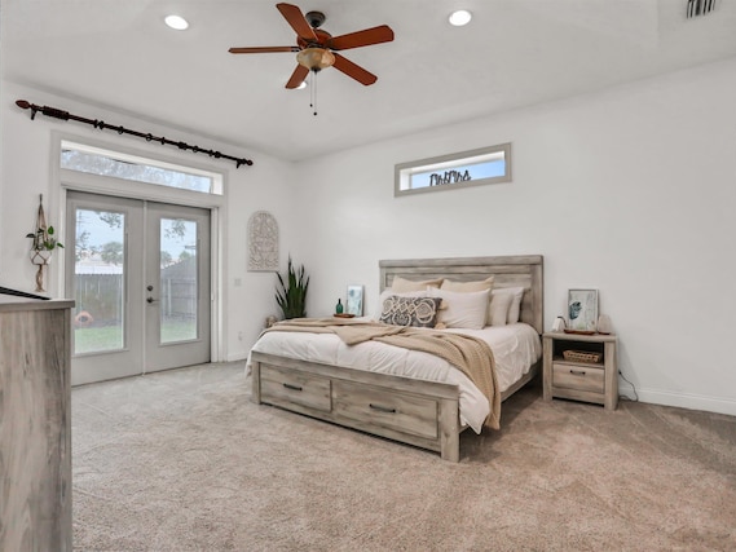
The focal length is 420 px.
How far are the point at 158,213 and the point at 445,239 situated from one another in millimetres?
3297

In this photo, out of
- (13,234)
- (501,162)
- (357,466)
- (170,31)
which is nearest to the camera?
(357,466)

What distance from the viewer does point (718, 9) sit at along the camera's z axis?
2.66m

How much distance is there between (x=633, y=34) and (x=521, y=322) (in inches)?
98.3

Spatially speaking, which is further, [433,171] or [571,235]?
[433,171]

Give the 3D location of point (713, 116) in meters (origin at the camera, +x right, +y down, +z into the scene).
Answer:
(2.77, -1.27, 3.31)

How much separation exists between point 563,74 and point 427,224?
1992 mm

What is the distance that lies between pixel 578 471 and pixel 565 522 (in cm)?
56

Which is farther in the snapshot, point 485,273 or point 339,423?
point 485,273

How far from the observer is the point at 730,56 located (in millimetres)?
3228

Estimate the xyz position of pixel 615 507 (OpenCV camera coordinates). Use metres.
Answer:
(1.16, 1.09, 1.94)

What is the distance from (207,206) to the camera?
16.9ft

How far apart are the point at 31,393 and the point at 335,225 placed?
15.8 feet

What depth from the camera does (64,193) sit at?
4.02 metres

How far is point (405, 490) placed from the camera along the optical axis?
2.11 meters

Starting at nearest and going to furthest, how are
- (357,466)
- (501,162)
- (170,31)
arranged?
(357,466) → (170,31) → (501,162)

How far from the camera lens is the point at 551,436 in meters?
2.80

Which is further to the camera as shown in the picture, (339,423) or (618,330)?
(618,330)

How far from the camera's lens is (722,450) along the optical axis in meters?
2.53

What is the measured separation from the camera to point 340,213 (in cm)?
569

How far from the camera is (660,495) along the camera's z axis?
2.03 m

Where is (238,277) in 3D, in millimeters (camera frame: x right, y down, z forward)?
(-1682, 17, 5424)

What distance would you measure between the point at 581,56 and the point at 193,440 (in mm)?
4020
